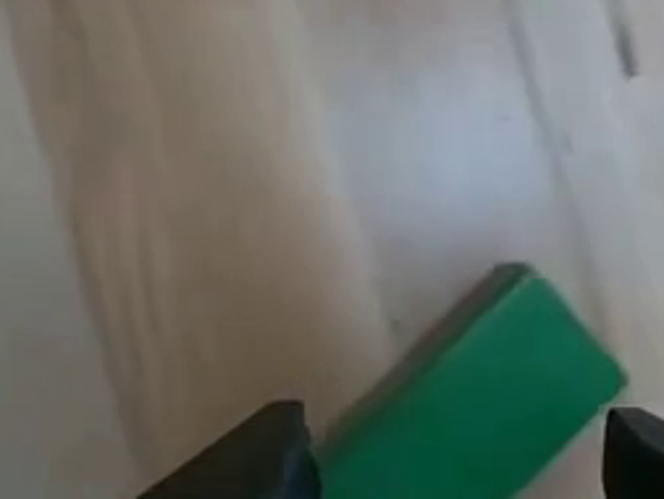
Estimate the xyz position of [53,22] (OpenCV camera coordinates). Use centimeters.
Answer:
(-4.2, -3.5, 13.5)

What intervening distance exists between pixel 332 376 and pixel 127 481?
0.117 feet

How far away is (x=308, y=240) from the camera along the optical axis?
0.136 meters

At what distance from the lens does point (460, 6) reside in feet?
0.452

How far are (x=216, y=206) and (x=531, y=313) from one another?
0.168 feet

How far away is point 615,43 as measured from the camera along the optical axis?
13.9cm

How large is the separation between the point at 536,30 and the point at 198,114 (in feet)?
0.183

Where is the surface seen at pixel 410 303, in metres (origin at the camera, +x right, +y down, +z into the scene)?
(0.013, 0.009, 0.136)

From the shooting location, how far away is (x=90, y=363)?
134 mm

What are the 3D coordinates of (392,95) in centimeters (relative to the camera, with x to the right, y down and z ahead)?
(1.0, -2.4, 13.7)

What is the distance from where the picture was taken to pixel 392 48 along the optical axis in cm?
13.7

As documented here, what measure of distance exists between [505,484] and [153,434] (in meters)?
0.055

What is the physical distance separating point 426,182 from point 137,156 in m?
0.045

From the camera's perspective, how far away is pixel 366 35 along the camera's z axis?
0.137 metres

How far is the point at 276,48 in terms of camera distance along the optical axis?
0.137 meters

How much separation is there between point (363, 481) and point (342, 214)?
4.2cm

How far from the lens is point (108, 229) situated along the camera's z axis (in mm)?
135

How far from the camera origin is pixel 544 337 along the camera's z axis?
12.2 centimetres
